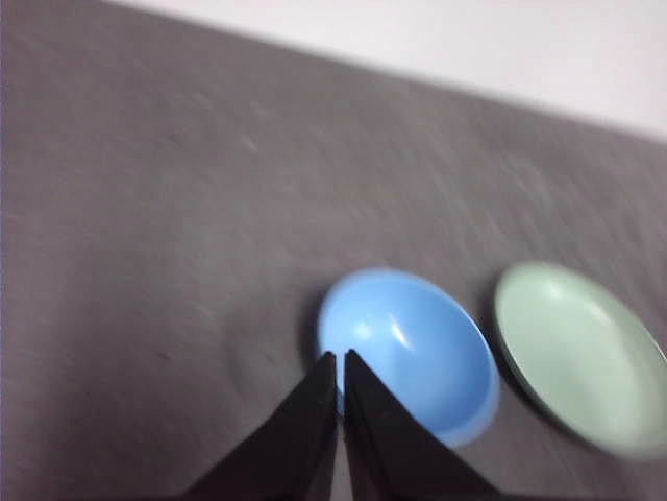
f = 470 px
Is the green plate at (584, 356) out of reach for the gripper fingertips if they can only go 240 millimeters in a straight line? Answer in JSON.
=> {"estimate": true}
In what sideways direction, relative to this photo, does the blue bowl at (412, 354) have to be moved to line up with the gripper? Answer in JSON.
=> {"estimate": "left"}
